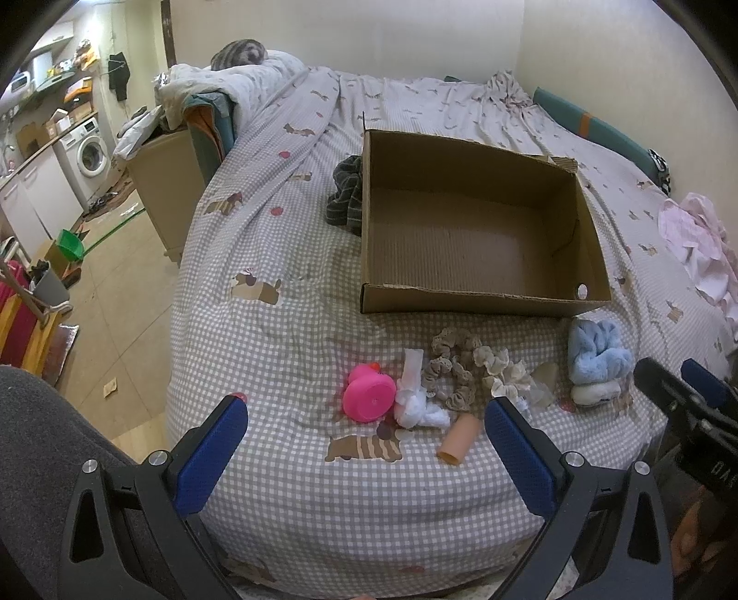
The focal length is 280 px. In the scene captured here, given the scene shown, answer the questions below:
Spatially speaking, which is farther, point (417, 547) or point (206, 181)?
point (206, 181)

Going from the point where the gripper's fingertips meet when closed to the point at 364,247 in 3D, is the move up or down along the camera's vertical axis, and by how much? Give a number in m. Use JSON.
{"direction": "up", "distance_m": 0.090}

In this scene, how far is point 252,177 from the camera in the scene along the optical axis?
0.440m

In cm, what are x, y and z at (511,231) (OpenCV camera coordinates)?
(20.7, -11.7, 35.3)

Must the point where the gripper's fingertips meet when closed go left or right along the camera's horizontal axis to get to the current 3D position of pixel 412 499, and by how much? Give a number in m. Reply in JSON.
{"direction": "right", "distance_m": 0.035}

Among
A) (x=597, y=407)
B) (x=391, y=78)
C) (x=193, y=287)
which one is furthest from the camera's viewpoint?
(x=391, y=78)

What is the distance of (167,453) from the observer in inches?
2.51

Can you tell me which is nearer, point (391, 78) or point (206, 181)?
point (206, 181)

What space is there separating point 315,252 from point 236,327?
0.469 ft

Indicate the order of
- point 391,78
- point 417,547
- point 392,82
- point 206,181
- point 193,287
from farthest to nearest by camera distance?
point 391,78, point 392,82, point 206,181, point 193,287, point 417,547

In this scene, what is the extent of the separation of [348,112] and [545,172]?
2.292ft

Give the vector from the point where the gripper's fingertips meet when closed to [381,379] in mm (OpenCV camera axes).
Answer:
(13, 18, 95)

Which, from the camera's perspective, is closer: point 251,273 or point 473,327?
point 473,327

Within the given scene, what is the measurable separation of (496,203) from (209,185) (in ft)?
1.703

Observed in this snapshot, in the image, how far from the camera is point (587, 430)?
21.4 centimetres

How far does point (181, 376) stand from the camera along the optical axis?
0.256 m

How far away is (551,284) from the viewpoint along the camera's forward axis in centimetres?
33.0

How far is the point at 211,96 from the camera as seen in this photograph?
1.183ft

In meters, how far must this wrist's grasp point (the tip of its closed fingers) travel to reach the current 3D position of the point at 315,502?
0.122

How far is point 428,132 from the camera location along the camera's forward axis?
0.630 meters

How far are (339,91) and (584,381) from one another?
109.3 cm

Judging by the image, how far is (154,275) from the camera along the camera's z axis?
3.308 feet

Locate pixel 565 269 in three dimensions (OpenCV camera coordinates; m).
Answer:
(0.275, -0.062, 0.318)

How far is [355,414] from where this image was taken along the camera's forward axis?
0.731 ft

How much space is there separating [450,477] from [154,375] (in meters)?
1.026

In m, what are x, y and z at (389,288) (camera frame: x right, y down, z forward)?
(0.019, -0.020, 0.222)

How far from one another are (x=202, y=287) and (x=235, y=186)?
224 mm
